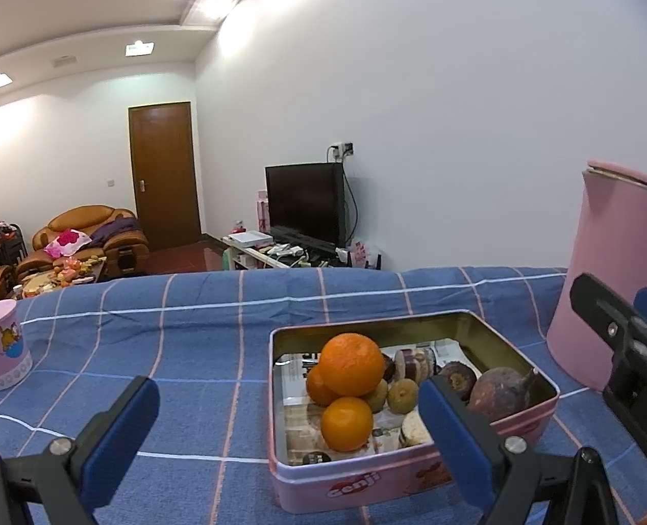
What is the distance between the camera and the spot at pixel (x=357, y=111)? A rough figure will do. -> 60 inches
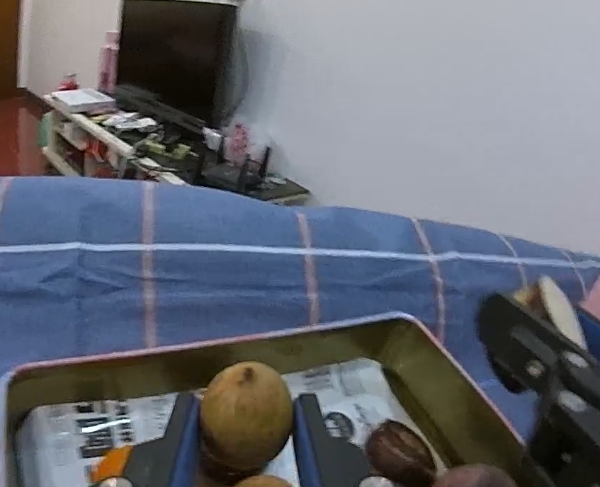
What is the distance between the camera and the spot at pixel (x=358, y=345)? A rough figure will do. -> 9 inches
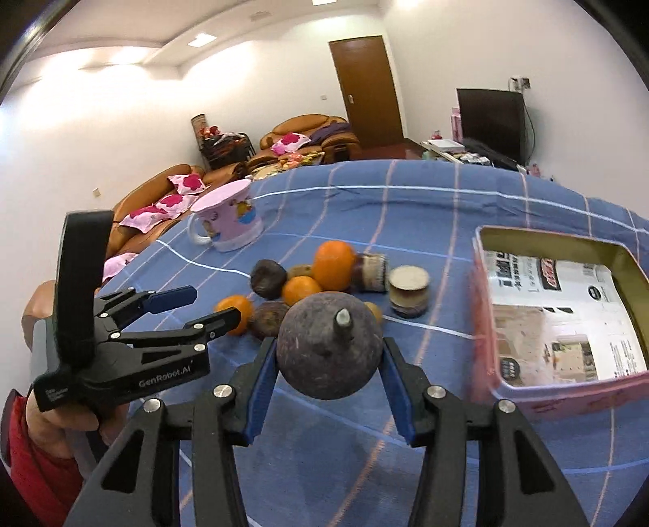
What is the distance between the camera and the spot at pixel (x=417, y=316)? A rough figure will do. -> 7 inches
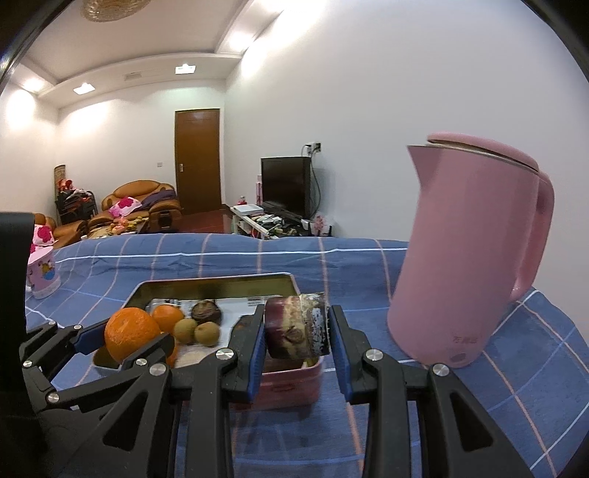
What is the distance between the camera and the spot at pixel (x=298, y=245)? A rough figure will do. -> 13 inches
